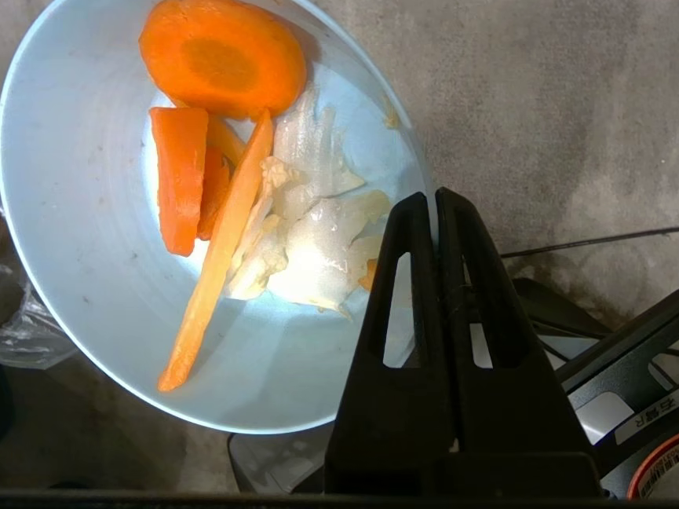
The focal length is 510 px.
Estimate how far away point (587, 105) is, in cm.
66.4
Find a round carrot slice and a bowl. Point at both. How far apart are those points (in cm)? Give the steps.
Round carrot slice: at (223, 58), depth ~ 12.5 cm
Bowl: at (261, 388), depth ~ 14.5 cm
Offset across the image ~ 8.8 cm
Depth offset = 14.5 - 12.5 = 2.0 cm
Total distance = sqrt(offset across the image**2 + depth offset**2) = sqrt(8.8**2 + 2.0**2) = 9.0 cm
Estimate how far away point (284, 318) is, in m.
0.16
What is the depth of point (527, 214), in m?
0.72
